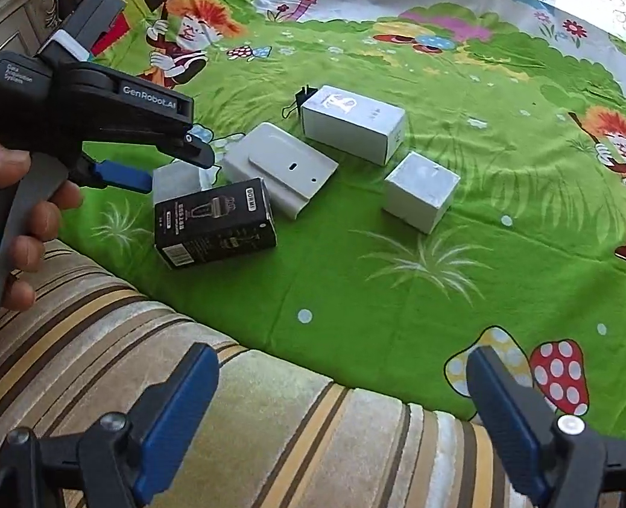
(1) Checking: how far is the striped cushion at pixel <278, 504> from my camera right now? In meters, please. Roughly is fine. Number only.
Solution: 0.12
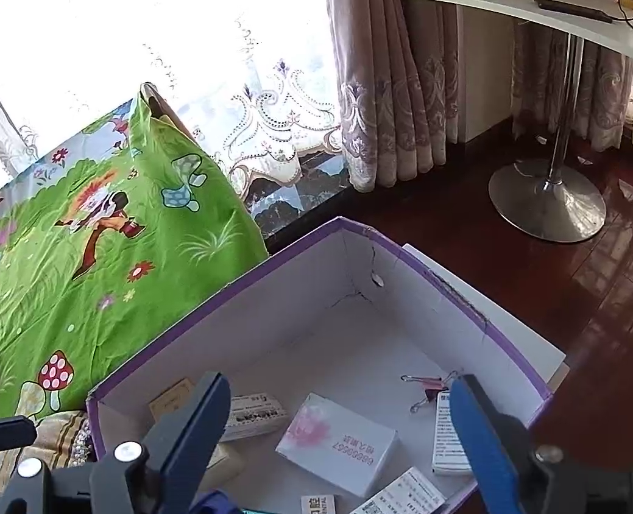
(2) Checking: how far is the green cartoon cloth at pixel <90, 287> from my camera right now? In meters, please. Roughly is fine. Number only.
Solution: 0.39
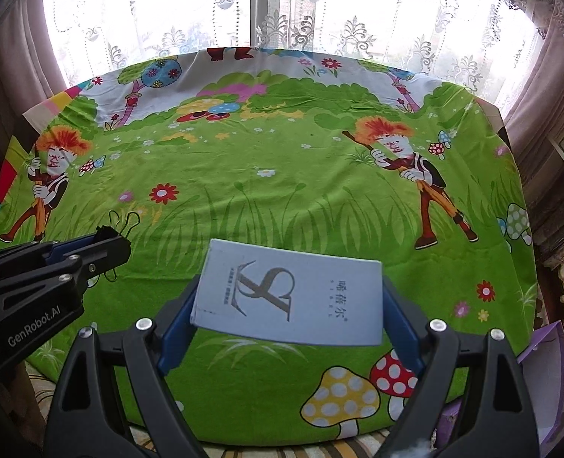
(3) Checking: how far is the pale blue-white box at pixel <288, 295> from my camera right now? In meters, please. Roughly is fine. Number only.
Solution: 0.09
